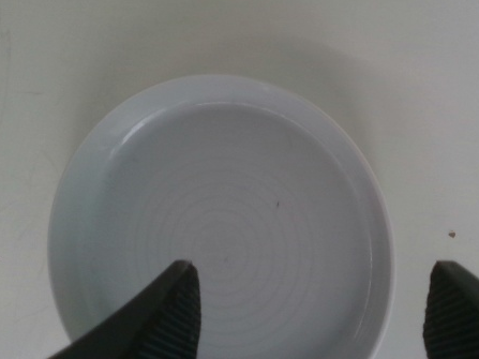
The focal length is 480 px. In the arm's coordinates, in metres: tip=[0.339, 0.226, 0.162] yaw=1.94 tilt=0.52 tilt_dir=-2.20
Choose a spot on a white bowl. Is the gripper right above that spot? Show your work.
White bowl: pixel (219, 178)
Where the gripper would land: (374, 250)
Gap right in the picture ≈ -0.080 m
Gap up in the picture ≈ 0.034 m
Picture right, in the arm's axes = (cos(yaw), sin(yaw)) = (cos(1.94), sin(1.94)) = (-0.361, 0.933)
Picture up, in the arm's axes = (-sin(yaw), cos(yaw)) = (-0.933, -0.361)
Move = gap right × picture right + gap up × picture up = -0.080 × (-0.361, 0.933) + 0.034 × (-0.933, -0.361) = (-0.003, -0.087) m
Target = tip + move = (0.339, 0.226) + (-0.003, -0.087) = (0.336, 0.139) m
Distance to move = √((-0.003)² + (-0.087)²) = 0.087 m
Lined up (within 0.02 m)? 0.087 ≥ 0.02, so no
